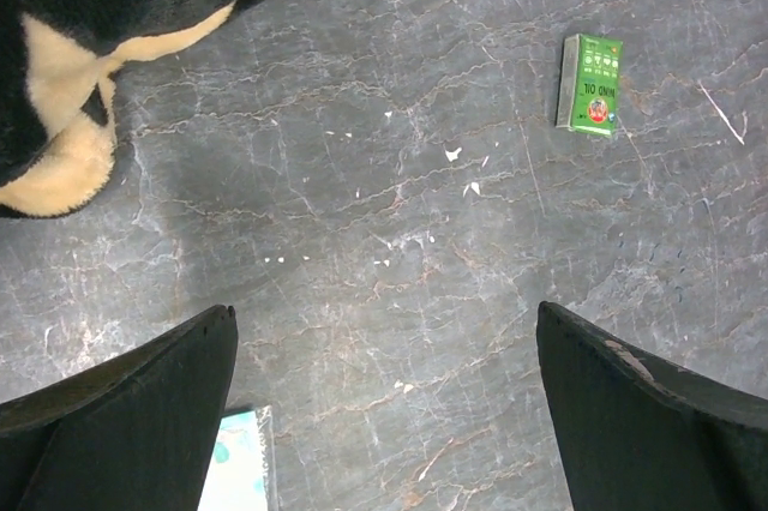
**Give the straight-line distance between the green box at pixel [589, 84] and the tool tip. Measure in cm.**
24.1

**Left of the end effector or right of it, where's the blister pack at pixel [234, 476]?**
left

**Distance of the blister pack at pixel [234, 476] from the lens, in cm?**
27.9

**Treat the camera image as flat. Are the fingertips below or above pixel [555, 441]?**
above

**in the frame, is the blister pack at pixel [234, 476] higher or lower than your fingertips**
lower

